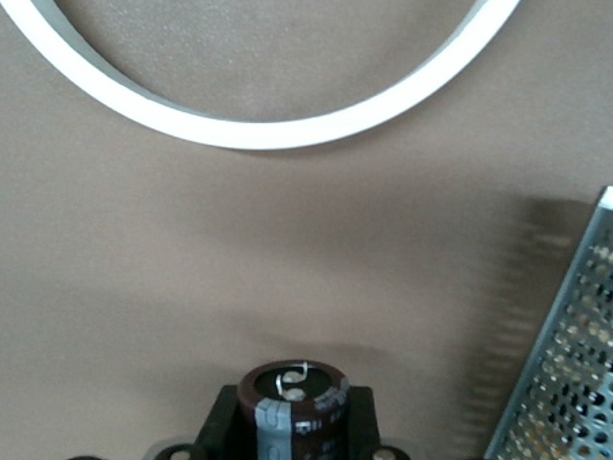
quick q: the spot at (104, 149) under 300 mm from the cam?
yes
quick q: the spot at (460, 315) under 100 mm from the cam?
no
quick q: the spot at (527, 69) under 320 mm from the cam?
yes
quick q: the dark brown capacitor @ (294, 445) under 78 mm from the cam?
no
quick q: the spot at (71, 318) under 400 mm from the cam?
yes
